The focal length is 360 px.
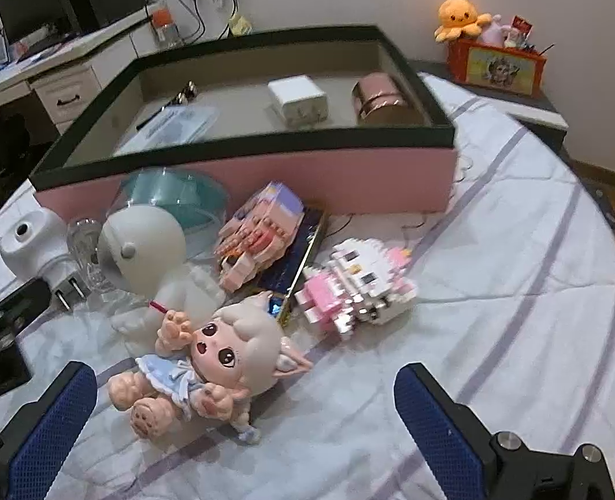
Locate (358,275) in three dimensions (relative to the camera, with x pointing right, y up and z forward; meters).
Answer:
(0.023, -0.011, 0.160)

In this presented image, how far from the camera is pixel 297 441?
0.133 meters

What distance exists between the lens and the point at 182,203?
184 mm

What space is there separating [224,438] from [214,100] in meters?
0.321

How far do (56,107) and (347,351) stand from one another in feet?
4.295

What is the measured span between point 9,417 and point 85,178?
0.159 metres

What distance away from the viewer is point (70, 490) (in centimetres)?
11.1

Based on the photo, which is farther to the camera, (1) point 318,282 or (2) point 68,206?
(2) point 68,206

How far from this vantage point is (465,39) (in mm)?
927

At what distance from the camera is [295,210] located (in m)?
0.180

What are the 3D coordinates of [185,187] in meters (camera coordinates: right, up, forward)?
(-0.067, 0.035, 0.187)

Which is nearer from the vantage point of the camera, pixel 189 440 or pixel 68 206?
pixel 189 440

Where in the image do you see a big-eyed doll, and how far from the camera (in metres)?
(212,370), 0.127 metres

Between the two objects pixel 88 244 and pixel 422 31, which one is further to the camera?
pixel 422 31

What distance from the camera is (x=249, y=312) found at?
0.464ft

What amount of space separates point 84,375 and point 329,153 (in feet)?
0.515

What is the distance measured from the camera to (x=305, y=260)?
184 millimetres

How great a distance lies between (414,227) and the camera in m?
0.208
